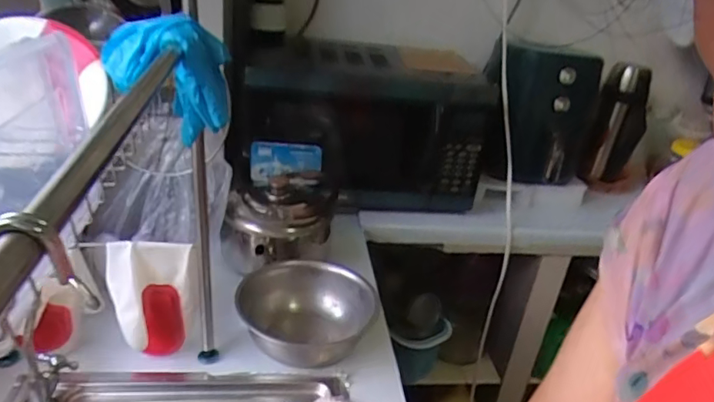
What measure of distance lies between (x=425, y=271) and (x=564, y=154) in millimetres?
401

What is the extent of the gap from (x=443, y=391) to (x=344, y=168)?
68.4cm

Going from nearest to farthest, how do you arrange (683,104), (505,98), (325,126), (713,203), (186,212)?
(713,203) → (186,212) → (505,98) → (325,126) → (683,104)

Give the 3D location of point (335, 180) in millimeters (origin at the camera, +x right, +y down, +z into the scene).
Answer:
(-43, -41, 1071)

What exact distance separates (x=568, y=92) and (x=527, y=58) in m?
0.116

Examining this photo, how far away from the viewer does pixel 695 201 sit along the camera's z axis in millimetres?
257

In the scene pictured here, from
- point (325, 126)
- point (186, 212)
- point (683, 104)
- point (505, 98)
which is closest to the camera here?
point (186, 212)

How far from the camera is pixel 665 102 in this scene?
1.378 metres

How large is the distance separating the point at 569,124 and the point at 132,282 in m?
0.902

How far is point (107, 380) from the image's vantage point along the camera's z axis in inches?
27.93

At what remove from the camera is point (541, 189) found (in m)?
1.257

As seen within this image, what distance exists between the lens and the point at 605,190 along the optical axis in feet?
4.285

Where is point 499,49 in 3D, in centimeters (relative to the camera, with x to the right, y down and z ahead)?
(32.5, -34.4, 121.6)

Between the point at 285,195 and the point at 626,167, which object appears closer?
the point at 285,195

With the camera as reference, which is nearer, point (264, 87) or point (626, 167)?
point (264, 87)

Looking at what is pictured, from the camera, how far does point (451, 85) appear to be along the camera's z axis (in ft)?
3.345

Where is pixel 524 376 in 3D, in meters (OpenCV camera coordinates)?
(0.428, 0.450, 1.365)

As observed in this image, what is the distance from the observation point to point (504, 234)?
3.753 ft

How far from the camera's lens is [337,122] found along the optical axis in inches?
49.08

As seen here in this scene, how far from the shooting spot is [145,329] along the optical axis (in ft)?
2.217

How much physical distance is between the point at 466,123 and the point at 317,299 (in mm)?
467

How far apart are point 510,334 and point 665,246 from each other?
110.6cm
